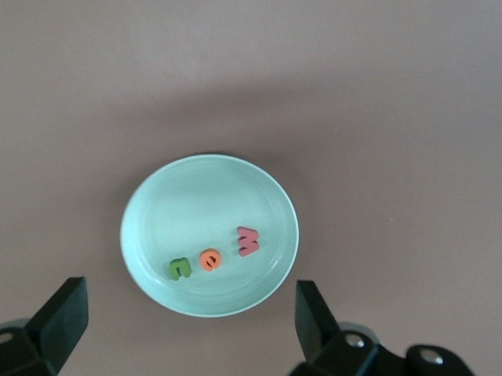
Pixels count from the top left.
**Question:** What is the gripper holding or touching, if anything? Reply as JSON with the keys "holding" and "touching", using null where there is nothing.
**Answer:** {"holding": null, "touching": null}

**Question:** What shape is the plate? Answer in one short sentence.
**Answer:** The plate is round.

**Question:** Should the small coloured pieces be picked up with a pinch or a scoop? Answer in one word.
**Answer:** Pinch

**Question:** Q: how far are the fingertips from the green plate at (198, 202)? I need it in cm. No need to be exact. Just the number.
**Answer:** 24

